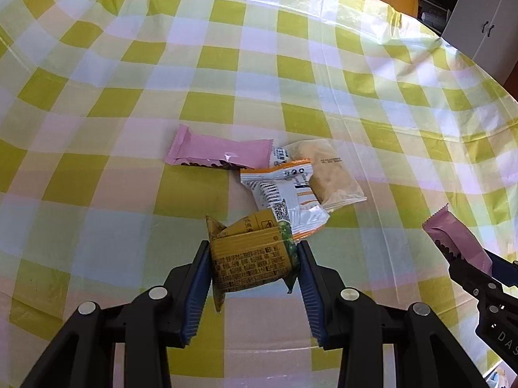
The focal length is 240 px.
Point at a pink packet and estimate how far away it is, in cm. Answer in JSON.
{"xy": [191, 148], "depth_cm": 19.6}
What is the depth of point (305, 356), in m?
0.132
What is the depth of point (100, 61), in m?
0.256
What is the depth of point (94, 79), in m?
0.245
